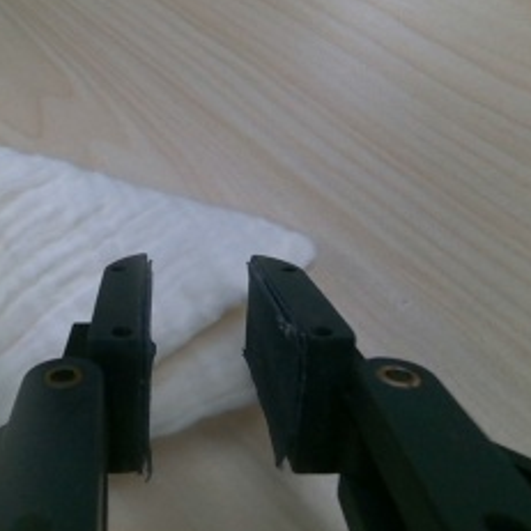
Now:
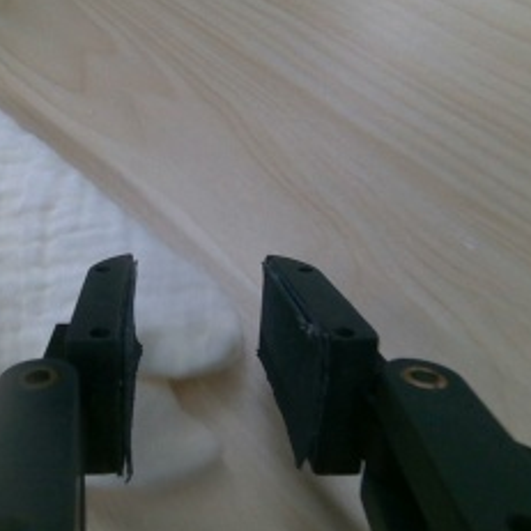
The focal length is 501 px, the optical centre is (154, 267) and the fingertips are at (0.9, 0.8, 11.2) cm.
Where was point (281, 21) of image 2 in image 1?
[233, 66]
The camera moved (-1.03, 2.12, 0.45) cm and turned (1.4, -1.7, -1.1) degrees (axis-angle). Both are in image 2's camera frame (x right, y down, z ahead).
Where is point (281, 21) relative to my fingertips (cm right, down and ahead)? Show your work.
Match in image 1: (233, 66)
Lens distortion: small
Without the rotation = (233, 66) rotated by (-1.4, 1.7, 1.1) degrees = (251, 81)
Shift in y = 81 - 21 = 60 px
Pixels from centre = 81 - 267 = -186 px
Depth = (focal length · move down - pixels from centre · move ahead) / shift = (501 · 2.12 - (-186) · 0.45) / 60 = (1062.12 - (-83.7)) / 60 = 1145.82 / 60 = 19.1 cm
Right of the camera = (x - centre x) · depth / focal length = (281 - 154) · 19.1 / 501 = 4.8 cm
Down from the camera = (y - centre y) · depth / focal length = (21 - 267) · 19.1 / 501 = -9.4 cm
Offset = (right, down, depth) - fingertips = (4.8, -9.4, 19.1) - (0.9, 0.8, 11.2) = (3.9, -10.2, 7.9) cm
Would the fingertips close on that exact spot? no
